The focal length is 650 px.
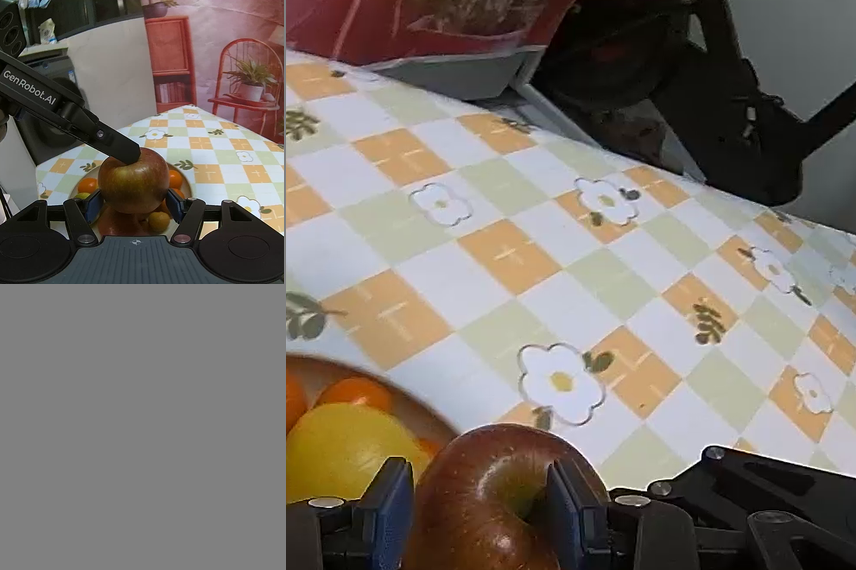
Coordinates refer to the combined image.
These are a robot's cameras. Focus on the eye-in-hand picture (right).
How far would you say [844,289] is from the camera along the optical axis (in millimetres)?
651

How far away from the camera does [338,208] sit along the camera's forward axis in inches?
15.16

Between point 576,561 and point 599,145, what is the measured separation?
4.911ft

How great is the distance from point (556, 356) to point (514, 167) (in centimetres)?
18.4

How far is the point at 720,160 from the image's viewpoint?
4.734 feet

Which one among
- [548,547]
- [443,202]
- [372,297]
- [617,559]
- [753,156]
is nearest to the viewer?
[617,559]

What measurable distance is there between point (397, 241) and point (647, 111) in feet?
4.25

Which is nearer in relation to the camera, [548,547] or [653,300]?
[548,547]

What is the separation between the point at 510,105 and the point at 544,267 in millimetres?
1138

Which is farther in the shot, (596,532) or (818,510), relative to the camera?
(818,510)

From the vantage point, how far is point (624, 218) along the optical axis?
531 millimetres

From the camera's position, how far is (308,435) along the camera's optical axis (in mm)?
211

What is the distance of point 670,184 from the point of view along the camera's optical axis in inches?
24.20

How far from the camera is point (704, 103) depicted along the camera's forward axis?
1.40m

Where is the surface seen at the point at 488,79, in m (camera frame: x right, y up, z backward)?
(-0.172, 0.452, -1.367)

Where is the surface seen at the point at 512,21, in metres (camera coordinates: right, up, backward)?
(-0.107, 0.545, -1.256)

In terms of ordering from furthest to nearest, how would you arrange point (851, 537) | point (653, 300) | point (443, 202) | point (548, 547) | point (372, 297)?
point (653, 300), point (443, 202), point (372, 297), point (851, 537), point (548, 547)

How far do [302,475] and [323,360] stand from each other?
0.268 ft

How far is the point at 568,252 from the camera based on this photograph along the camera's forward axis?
18.22 inches

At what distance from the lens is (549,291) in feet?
1.40

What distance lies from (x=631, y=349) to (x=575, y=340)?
0.137 feet

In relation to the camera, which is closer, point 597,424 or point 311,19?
point 597,424

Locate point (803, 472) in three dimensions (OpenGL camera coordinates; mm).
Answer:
(85, -65, -214)
